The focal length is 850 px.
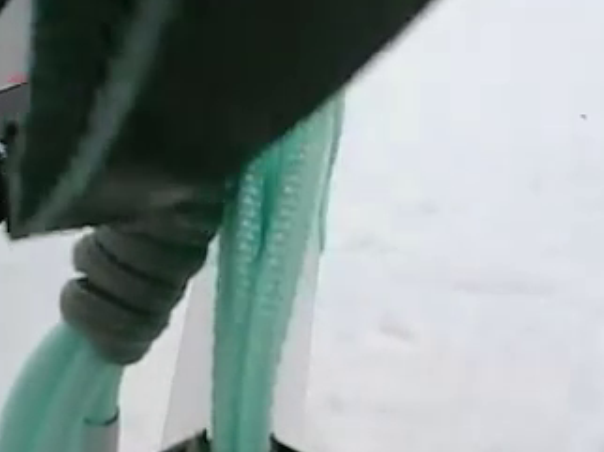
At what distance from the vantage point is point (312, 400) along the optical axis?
1.049 ft

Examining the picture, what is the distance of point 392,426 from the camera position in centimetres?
29.6

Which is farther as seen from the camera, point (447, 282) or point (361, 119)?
point (361, 119)

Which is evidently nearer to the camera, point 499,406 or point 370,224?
point 499,406

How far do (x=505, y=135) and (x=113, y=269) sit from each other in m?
0.30

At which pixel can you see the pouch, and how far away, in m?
[269, 276], 0.121 m

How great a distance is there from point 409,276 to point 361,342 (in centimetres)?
3.5

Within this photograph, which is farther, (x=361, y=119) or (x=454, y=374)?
(x=361, y=119)

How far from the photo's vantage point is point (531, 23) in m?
0.44

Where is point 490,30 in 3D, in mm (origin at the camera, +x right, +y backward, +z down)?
(96, -449, -99)

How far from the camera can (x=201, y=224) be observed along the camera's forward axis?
11.5 centimetres

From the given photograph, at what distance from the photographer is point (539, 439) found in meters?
0.27

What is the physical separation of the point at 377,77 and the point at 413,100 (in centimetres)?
3.5

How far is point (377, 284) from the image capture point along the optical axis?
350 millimetres

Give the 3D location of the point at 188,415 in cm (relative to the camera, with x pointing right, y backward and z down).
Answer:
(-4.6, -34.0, 7.7)

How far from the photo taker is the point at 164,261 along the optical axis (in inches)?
4.48

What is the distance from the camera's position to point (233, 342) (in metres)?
0.12
